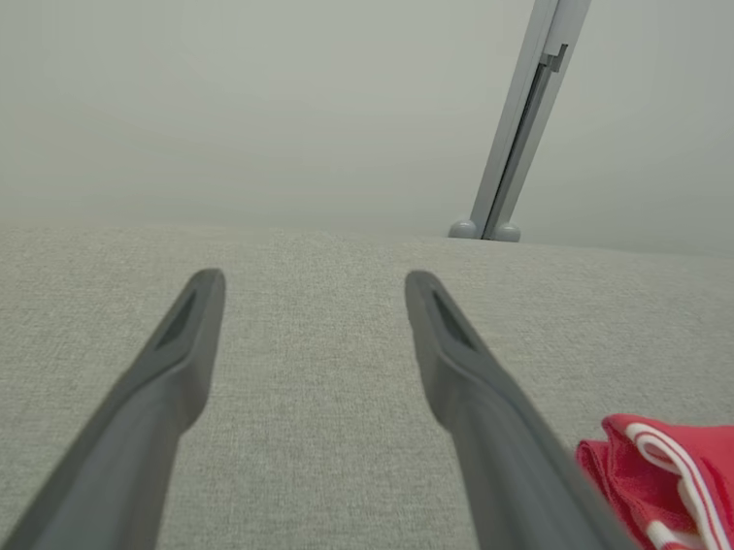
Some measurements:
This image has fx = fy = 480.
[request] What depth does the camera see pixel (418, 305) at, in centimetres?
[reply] 9.6 cm
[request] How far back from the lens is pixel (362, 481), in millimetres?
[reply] 214 mm
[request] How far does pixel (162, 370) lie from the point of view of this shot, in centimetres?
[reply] 7.5 cm
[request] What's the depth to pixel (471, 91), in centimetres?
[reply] 64.0 cm
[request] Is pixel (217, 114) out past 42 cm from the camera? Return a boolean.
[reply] true
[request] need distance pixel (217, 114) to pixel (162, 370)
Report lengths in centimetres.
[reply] 62.3 cm
